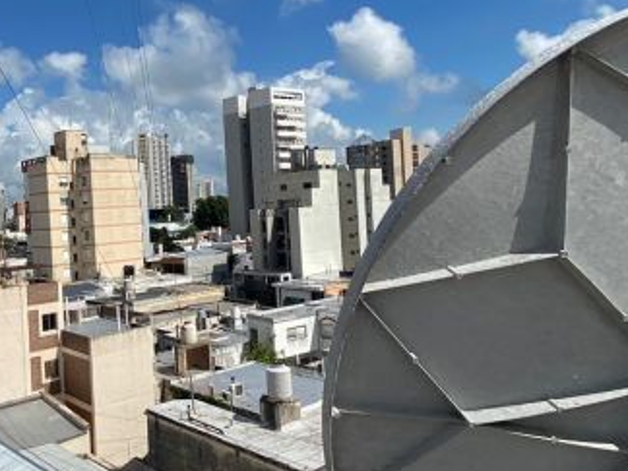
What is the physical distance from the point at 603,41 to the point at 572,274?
2.63ft

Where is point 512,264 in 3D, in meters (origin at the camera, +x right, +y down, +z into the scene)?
(0.65, 0.10, 2.45)

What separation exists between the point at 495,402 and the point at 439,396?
0.68 ft

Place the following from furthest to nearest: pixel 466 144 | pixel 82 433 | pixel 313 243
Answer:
pixel 313 243 → pixel 82 433 → pixel 466 144

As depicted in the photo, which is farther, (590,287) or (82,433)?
(82,433)

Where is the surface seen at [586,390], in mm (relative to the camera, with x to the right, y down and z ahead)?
(937, 553, 2616)

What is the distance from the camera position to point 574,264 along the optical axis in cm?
250

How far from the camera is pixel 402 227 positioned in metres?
2.34

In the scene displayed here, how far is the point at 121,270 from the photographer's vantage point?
51.0 metres

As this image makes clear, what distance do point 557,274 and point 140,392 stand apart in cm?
1967

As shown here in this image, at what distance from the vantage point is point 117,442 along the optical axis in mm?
19879

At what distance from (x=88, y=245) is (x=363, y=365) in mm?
50887

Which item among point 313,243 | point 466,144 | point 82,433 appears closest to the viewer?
point 466,144

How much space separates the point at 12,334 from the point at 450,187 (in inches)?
823

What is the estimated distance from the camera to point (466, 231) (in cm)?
244

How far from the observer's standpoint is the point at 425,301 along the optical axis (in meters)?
2.49

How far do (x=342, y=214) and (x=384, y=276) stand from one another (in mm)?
49859

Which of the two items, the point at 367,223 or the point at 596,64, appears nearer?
the point at 596,64

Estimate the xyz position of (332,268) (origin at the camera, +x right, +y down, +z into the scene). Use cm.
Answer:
(94, 248, 5090)

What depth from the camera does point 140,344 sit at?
2032cm

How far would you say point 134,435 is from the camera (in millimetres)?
20427

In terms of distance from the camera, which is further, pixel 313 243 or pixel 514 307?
pixel 313 243

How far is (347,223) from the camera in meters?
52.3
